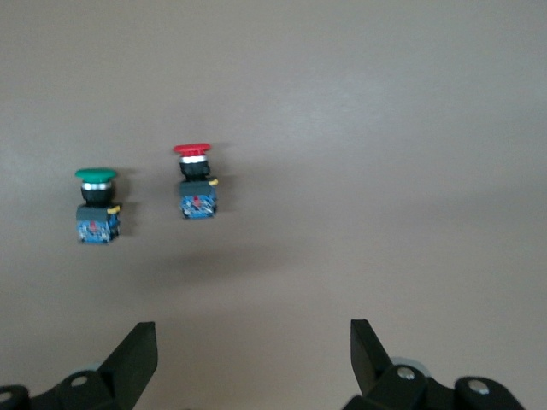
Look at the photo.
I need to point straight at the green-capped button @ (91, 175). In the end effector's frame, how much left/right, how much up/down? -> left: 0.179m, up: 0.071m
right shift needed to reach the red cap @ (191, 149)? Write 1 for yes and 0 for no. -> 0
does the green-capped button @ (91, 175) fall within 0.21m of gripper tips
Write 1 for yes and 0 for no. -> 0
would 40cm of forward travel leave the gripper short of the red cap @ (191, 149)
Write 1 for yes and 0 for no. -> 0
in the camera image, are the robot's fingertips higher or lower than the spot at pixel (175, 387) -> higher
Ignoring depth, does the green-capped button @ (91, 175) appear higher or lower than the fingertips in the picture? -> higher
